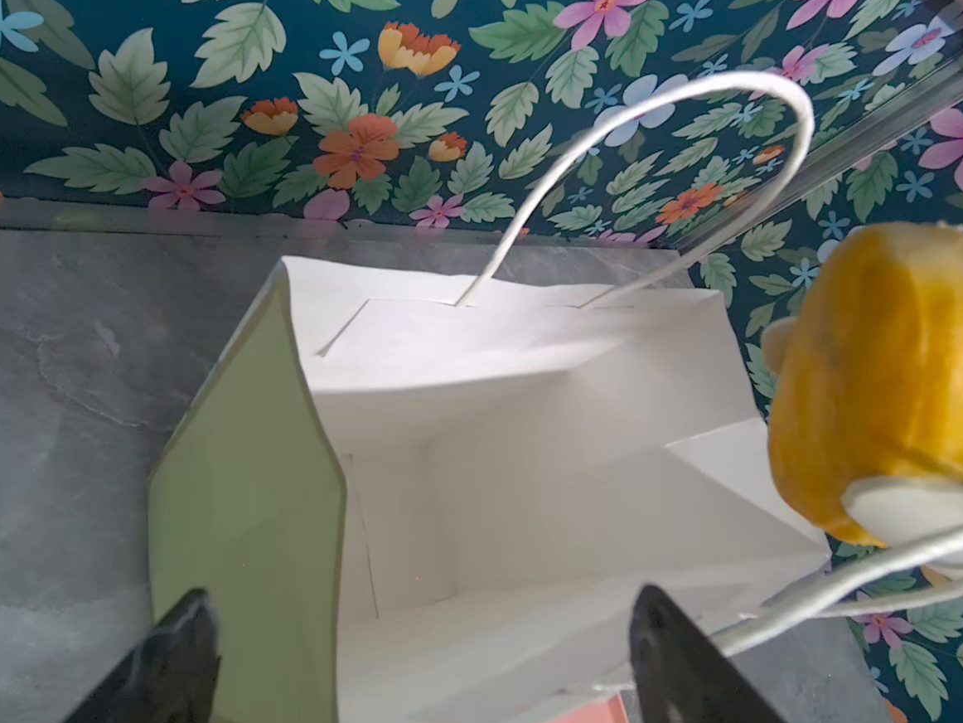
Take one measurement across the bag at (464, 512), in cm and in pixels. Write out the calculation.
Physical size: about 13.5 cm
Edges: (360, 268), (552, 718)
Size in pixels = sqrt((552 - 360)^2 + (718 - 268)^2) = 489 px
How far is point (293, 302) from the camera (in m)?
0.159
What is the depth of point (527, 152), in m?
0.534
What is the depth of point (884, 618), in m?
0.684
